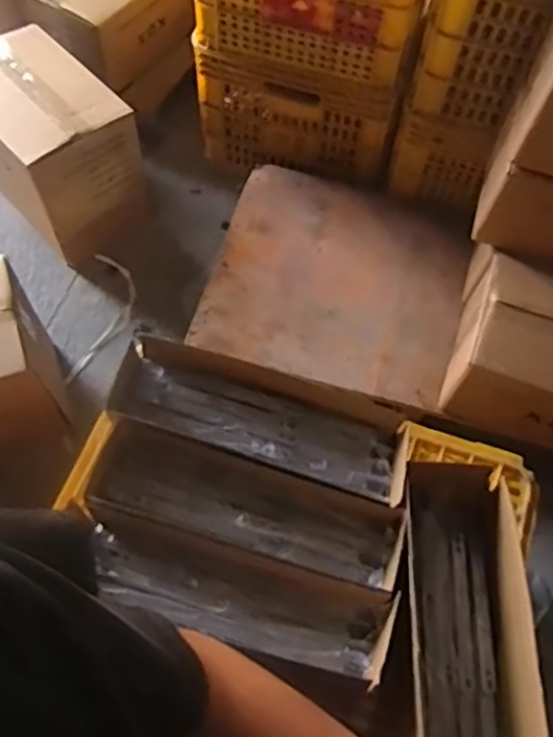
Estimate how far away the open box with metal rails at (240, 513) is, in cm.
70.5
